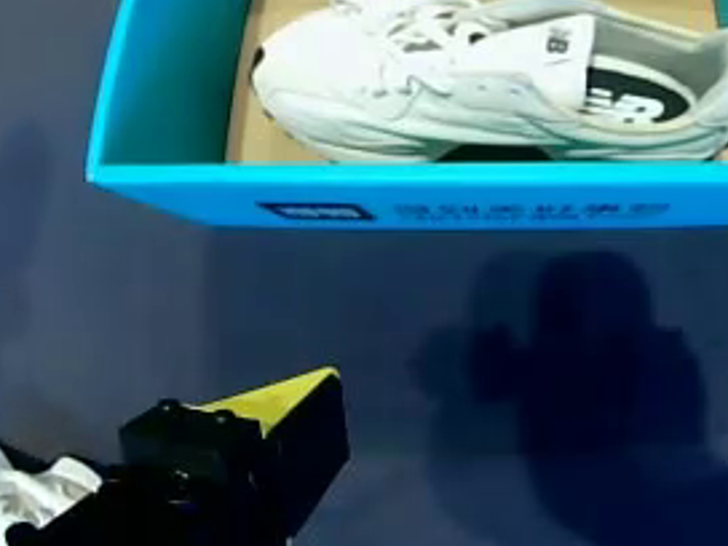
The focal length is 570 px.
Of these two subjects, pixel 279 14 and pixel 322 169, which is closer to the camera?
pixel 322 169

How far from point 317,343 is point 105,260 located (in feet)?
0.620

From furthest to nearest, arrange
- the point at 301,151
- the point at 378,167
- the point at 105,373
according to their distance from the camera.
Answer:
the point at 105,373
the point at 301,151
the point at 378,167

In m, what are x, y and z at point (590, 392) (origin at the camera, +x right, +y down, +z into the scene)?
(0.136, 0.078, 0.329)

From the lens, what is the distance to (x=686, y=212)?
264 mm

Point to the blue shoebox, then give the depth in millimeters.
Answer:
(461, 175), 214 millimeters

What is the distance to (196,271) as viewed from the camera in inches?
15.64

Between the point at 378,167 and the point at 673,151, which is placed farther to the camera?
the point at 673,151

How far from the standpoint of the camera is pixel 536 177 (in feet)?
0.683

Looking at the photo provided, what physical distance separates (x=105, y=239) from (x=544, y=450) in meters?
0.354

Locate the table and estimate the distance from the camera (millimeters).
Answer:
(432, 483), 350 millimeters

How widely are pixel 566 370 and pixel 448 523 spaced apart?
5.10 inches

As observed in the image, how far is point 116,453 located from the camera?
1.347 ft

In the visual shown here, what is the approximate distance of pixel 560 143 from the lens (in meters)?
0.257

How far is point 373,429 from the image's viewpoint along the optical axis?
0.361 meters

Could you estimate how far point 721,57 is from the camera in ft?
0.699

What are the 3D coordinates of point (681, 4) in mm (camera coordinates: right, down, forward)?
(218, -191, 319)

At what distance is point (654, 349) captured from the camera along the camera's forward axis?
0.320 meters

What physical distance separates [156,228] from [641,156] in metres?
0.336
